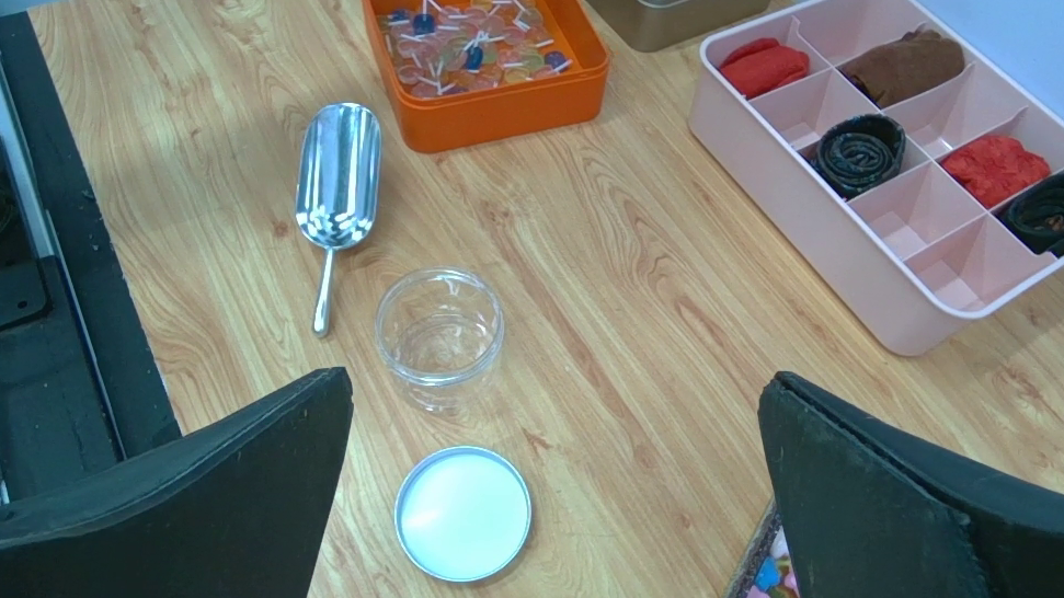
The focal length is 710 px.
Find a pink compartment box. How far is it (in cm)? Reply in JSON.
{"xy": [921, 288], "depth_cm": 48.0}
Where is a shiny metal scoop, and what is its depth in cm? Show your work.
Pixel: (336, 195)
Opposite edges: (321, 336), (348, 103)
Apparent size = √((348 - 321)² + (336 - 103)²) = 235 px
Actual size ≈ 17.7 cm
Depth = focal length · actual size / apparent size = 710 · 17.7 / 235 = 53.5 cm
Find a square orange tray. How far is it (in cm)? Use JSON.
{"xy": [482, 115], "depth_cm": 59.9}
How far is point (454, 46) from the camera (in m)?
0.670
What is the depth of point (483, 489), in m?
0.462
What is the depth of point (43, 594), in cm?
6.2
